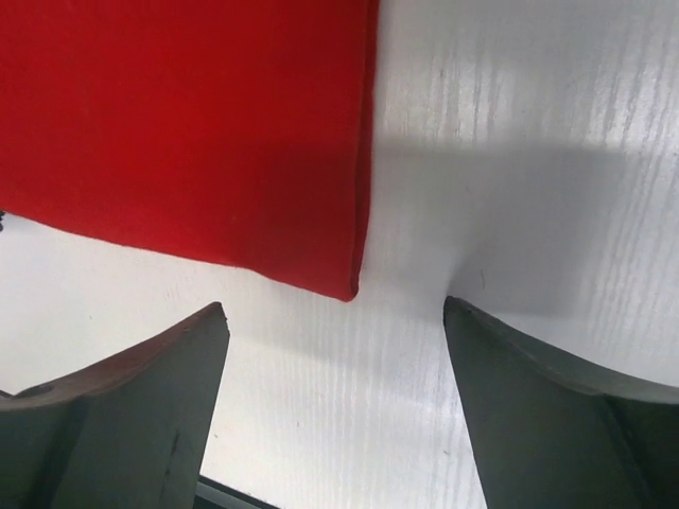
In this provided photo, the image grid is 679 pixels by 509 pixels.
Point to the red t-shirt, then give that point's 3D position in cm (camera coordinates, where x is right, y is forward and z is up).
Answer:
(190, 116), at (-5.9, 16.1, 5.7)

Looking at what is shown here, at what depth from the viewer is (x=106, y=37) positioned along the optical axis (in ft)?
0.539

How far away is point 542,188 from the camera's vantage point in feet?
0.413

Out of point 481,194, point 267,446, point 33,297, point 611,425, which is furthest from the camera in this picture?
point 33,297

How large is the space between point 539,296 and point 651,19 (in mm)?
81

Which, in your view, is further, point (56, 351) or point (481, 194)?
point (56, 351)

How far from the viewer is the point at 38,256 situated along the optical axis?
0.810 feet

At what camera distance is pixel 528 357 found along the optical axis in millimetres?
90

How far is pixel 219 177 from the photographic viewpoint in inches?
6.54

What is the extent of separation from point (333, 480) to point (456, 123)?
0.595 ft

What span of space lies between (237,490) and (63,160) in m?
0.209

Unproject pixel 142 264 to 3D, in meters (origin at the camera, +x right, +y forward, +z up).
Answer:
(-0.102, 0.212, -0.002)

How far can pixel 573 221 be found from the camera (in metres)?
0.126

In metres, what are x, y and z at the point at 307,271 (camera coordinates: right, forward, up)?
(-0.014, 0.167, -0.005)

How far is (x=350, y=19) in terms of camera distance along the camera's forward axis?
125 mm

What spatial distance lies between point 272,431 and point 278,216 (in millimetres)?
121

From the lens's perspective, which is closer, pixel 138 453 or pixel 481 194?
pixel 138 453

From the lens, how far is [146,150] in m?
0.176
